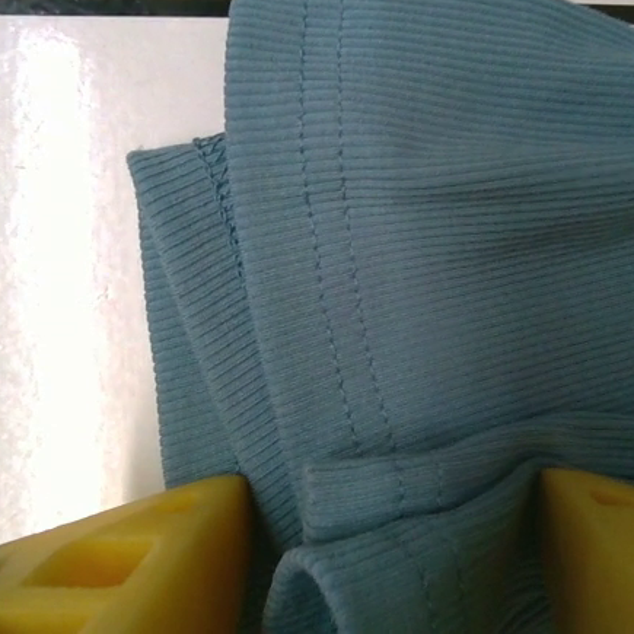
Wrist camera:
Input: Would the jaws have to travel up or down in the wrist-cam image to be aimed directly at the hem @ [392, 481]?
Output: Up.
